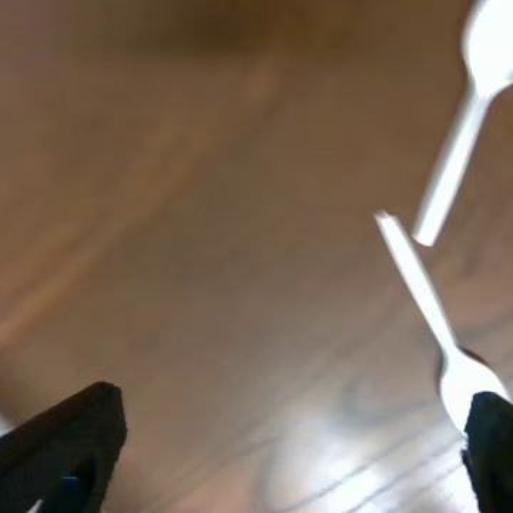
- If the gripper moves right in the camera's view, relative to the white handle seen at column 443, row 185 is it heading toward it or away from it?
- toward it
- As a diptych made by cutting this image in two, which panel omits the white handle, right or left?
- left
